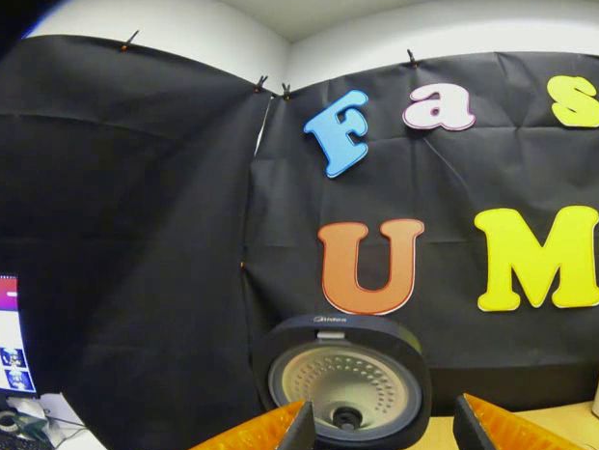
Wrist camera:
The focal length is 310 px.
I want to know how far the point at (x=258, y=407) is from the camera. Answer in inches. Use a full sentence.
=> The depth at the point at (x=258, y=407) is 33.4 inches.
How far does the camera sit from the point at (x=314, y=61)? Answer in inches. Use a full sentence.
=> The photo places the point at (x=314, y=61) at a depth of 46.8 inches.
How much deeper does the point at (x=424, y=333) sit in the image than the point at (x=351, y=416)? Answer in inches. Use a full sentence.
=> Seen from the camera, the point at (x=424, y=333) lies further off than the point at (x=351, y=416) by about 14.3 inches.
